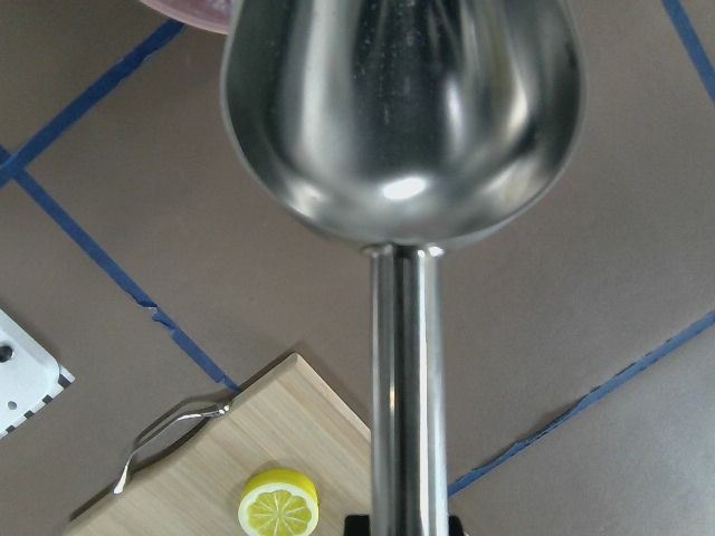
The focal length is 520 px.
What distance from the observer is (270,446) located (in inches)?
15.18

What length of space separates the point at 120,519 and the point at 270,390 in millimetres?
161

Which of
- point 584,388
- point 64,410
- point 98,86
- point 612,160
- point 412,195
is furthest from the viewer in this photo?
point 584,388

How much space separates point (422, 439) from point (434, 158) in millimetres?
70

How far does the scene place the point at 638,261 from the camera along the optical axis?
37.9 cm

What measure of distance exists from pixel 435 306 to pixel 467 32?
0.246ft

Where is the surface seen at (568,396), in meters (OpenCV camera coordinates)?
(0.166, 0.104, 0.410)

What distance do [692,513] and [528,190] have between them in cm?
46.6

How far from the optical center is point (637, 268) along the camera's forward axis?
0.381 m

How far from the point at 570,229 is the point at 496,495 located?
231 mm

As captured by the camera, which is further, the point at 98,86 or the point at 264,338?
the point at 264,338

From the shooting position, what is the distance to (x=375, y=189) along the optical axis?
133mm

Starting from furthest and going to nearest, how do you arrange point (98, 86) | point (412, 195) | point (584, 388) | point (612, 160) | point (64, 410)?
1. point (584, 388)
2. point (64, 410)
3. point (612, 160)
4. point (98, 86)
5. point (412, 195)

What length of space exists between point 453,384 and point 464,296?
7.3cm

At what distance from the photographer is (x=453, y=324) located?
0.384 meters

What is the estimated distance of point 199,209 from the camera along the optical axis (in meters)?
0.346

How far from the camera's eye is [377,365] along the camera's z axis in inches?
4.45

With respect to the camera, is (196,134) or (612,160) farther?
(612,160)

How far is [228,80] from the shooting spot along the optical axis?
14.6 cm

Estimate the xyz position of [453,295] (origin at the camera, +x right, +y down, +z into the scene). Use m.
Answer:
(0.069, 0.021, 0.378)

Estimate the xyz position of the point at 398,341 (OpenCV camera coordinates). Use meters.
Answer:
(0.008, 0.016, 0.111)

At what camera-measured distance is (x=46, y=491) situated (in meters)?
0.403
